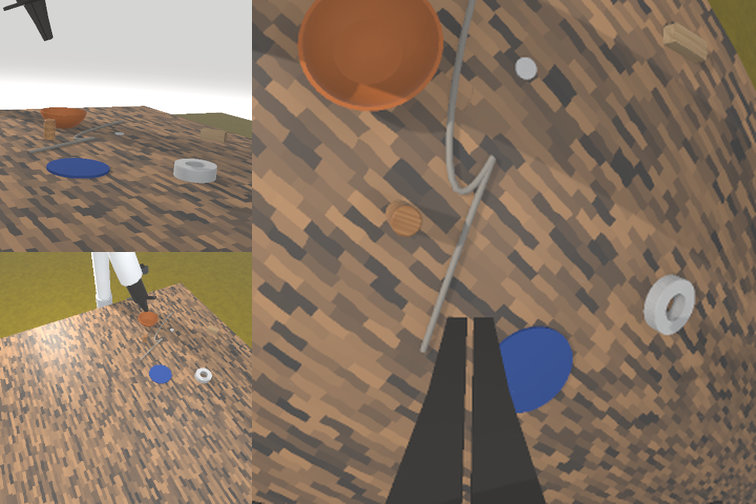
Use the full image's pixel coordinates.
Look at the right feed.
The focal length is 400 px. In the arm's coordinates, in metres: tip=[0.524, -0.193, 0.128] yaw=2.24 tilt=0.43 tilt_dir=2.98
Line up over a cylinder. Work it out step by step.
Cylinder: pixel (404, 219)
Spot straight below the gripper: (395, 229)
Offset right in the picture ≈ 0.001 m
Offset up in the picture ≈ 0.013 m
Picture right, in the arm's axes = (cos(yaw), sin(yaw)) = (cos(2.24), sin(2.24)) = (-0.620, 0.784)
Picture up, in the arm's axes = (-sin(yaw), cos(yaw)) = (-0.784, -0.620)
Move = offset right * picture right + offset up * picture up = 0.001 * (-0.620, 0.784) + 0.013 * (-0.784, -0.620) = (-0.011, -0.007) m
New position = tip + move = (0.524, -0.193) + (-0.011, -0.007) = (0.513, -0.200) m
Distance to move = sqrt((-0.011)^2 + (-0.007)^2) = 0.013 m
Already lined up (within 0.02 m)? 0.013 < 0.02, so yes
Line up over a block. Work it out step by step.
Block: pixel (684, 42)
Spot straight below the gripper: (395, 229)
Offset right in the picture ≈ 0.275 m
Offset up in the picture ≈ 0.184 m
Picture right, in the arm's axes = (cos(yaw), sin(yaw)) = (cos(2.24), sin(2.24)) = (-0.620, 0.784)
Picture up, in the arm's axes = (-sin(yaw), cos(yaw)) = (-0.784, -0.620)
Move = offset right * picture right + offset up * picture up = 0.275 * (-0.620, 0.784) + 0.184 * (-0.784, -0.620) = (-0.315, 0.102) m
New position = tip + move = (0.524, -0.193) + (-0.315, 0.102) = (0.209, -0.091) m
Distance to move = sqrt((-0.315)^2 + 0.102^2) = 0.331 m
Already lined up (within 0.02 m)? 0.331 >= 0.02, so no
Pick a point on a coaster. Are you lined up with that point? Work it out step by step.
Coaster: pixel (534, 365)
Spot straight below the gripper: (395, 229)
Offset right in the picture ≈ 0.124 m
Offset up in the picture ≈ -0.136 m
Picture right, in the arm's axes = (cos(yaw), sin(yaw)) = (cos(2.24), sin(2.24)) = (-0.620, 0.784)
Picture up, in the arm's axes = (-sin(yaw), cos(yaw)) = (-0.784, -0.620)
Move = offset right * picture right + offset up * picture up = 0.124 * (-0.620, 0.784) + (-0.136) * (-0.784, -0.620) = (0.030, 0.182) m
New position = tip + move = (0.524, -0.193) + (0.030, 0.182) = (0.554, -0.011) m
Distance to move = sqrt(0.030^2 + 0.182^2) = 0.184 m
Lined up (within 0.02 m)? 0.184 >= 0.02, so no
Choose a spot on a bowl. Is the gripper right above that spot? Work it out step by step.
Bowl: pixel (370, 43)
Spot straight below the gripper: (395, 229)
Offset right in the picture ≈ -0.020 m
Offset up in the picture ≈ 0.138 m
Picture right, in the arm's axes = (cos(yaw), sin(yaw)) = (cos(2.24), sin(2.24)) = (-0.620, 0.784)
Picture up, in the arm's axes = (-sin(yaw), cos(yaw)) = (-0.784, -0.620)
Move = offset right * picture right + offset up * picture up = -0.020 * (-0.620, 0.784) + 0.138 * (-0.784, -0.620) = (-0.096, -0.101) m
New position = tip + move = (0.524, -0.193) + (-0.096, -0.101) = (0.428, -0.294) m
Distance to move = sqrt((-0.096)^2 + (-0.101)^2) = 0.139 m
Lined up (within 0.02 m)? 0.139 >= 0.02, so no
